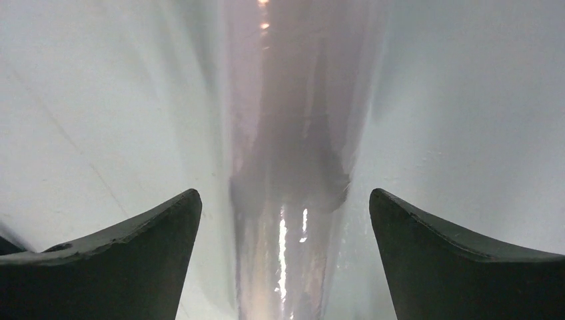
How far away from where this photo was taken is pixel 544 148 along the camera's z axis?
0.16 metres

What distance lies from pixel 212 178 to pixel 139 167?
0.178ft

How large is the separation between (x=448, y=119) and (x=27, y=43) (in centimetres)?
24.5

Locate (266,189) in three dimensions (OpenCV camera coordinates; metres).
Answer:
(-0.013, 0.020, 0.197)

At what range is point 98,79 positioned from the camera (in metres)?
0.17

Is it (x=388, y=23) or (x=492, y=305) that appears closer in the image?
(x=492, y=305)

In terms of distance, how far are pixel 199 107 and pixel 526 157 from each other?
0.19m

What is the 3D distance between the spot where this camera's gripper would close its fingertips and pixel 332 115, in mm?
54

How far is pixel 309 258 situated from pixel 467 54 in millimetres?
171

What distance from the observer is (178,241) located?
4.69 inches

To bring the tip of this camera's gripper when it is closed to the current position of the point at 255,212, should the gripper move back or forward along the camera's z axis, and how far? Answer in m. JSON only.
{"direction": "forward", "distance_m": 0.060}

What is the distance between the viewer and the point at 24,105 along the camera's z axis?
190mm

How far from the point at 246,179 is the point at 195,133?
0.04 meters

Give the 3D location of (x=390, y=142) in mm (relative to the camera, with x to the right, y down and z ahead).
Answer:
(62, -11, 167)

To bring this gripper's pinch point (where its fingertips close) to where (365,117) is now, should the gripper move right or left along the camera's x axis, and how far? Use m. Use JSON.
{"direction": "right", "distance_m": 0.046}

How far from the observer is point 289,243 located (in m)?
0.22

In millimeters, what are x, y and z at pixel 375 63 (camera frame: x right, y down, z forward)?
(46, -50, 146)

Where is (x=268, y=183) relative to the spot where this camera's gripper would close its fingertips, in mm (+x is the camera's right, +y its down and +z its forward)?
(-11, -2, 45)

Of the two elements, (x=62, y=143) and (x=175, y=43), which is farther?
(x=62, y=143)

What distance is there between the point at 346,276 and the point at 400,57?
0.17 meters

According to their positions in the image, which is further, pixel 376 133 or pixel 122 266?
pixel 376 133

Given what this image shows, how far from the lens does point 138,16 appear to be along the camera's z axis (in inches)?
5.92

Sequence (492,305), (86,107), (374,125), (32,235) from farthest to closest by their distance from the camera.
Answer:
(32,235)
(86,107)
(374,125)
(492,305)

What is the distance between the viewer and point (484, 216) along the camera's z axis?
0.18m

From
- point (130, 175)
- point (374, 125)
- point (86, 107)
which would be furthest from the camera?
point (130, 175)

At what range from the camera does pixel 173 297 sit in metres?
0.12

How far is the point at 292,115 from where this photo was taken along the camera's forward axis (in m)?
0.17
